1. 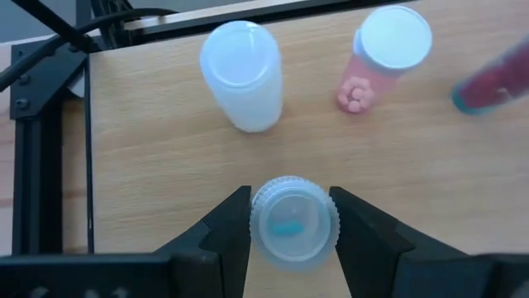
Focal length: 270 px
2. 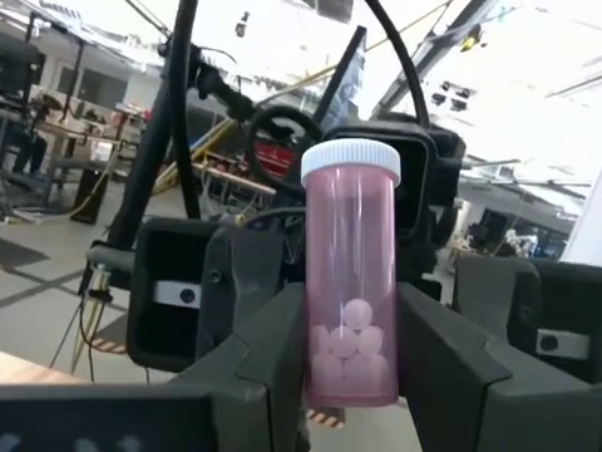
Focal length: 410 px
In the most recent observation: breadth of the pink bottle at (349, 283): 2.1 cm
